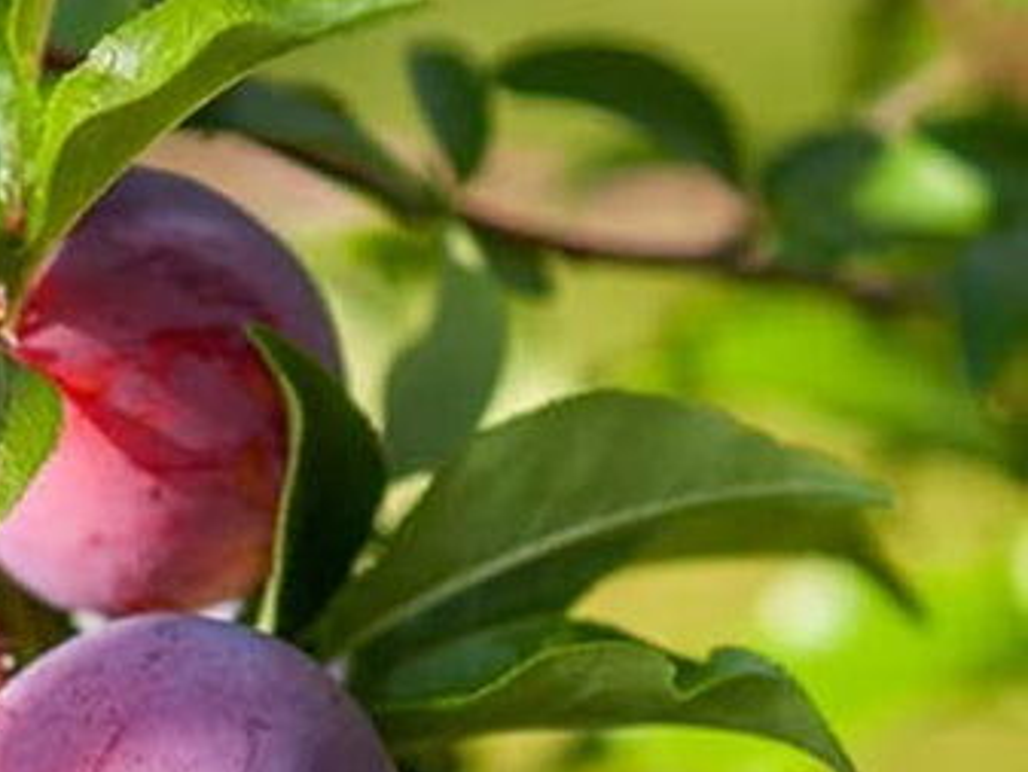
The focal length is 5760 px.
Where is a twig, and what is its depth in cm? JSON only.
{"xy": [681, 257], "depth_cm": 63.1}
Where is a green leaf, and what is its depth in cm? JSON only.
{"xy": [590, 514], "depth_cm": 52.1}
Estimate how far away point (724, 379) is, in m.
0.715
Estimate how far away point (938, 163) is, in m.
0.632
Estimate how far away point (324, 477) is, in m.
0.517
